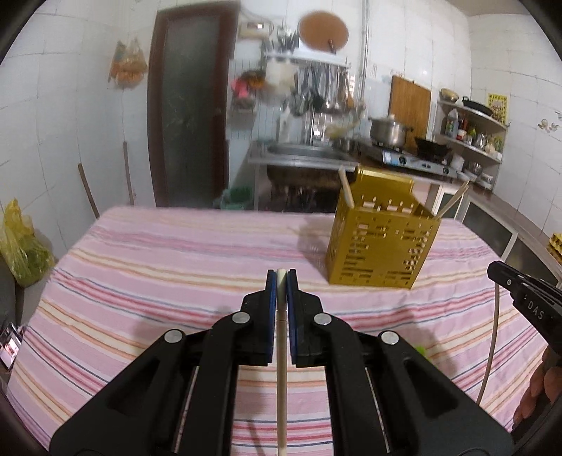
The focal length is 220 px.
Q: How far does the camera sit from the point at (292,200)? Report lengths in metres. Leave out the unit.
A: 1.52
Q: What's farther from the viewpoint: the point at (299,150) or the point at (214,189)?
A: point at (214,189)
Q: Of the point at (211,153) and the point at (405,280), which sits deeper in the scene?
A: point at (211,153)
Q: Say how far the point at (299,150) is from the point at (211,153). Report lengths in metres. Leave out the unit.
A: 0.69
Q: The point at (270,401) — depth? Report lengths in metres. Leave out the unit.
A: 0.16
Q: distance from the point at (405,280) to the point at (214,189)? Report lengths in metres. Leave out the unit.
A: 1.57
